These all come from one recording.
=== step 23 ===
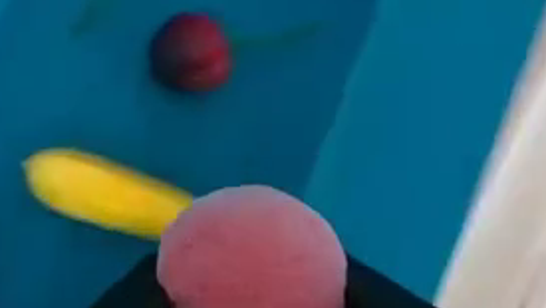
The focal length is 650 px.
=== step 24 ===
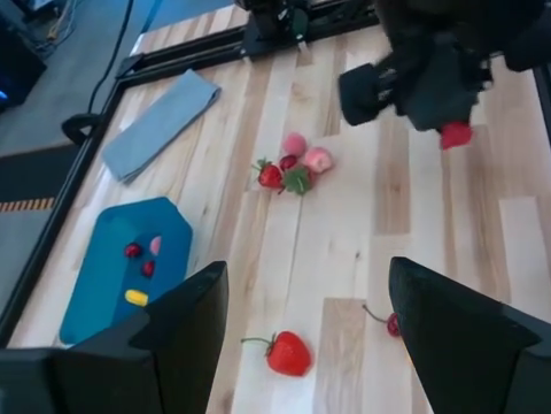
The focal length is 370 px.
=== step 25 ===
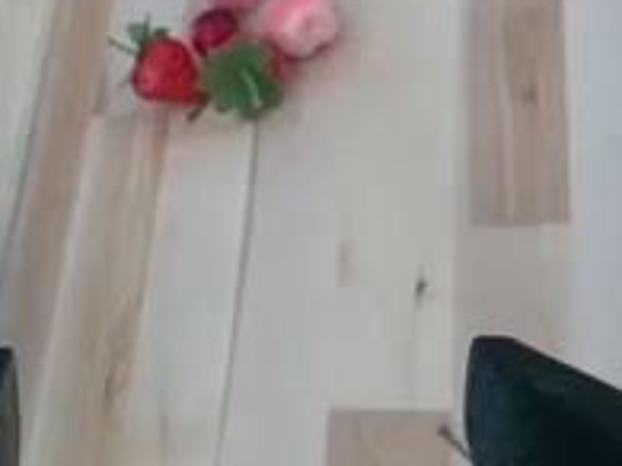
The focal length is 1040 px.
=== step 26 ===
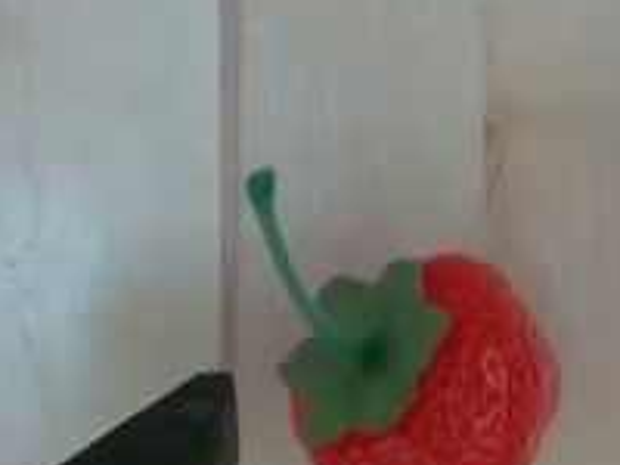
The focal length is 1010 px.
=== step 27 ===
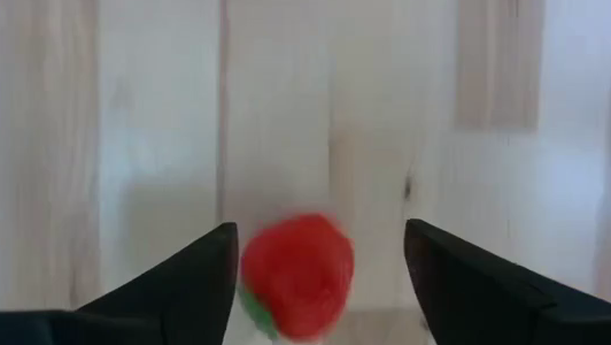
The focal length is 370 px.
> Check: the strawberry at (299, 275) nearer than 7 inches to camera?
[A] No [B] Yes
[B]
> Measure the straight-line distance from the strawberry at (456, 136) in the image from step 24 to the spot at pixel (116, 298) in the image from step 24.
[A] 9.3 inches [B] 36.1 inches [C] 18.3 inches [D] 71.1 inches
[C]
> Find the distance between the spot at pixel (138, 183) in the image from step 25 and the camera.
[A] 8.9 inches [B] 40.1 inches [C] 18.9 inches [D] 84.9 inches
[C]
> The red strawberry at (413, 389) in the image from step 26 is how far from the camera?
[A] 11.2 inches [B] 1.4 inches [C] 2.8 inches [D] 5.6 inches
[D]
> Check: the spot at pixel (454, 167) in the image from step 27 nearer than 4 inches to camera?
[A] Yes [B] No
[B]
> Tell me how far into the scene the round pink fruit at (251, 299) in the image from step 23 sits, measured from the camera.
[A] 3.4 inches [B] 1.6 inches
[A]
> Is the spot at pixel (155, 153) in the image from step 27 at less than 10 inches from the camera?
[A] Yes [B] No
[A]
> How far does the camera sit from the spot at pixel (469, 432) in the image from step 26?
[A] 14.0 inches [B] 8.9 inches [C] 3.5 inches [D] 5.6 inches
[D]
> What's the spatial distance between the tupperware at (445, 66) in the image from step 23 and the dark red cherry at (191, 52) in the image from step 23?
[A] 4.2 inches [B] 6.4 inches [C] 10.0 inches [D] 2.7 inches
[D]
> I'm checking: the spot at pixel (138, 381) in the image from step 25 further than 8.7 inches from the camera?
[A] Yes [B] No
[A]
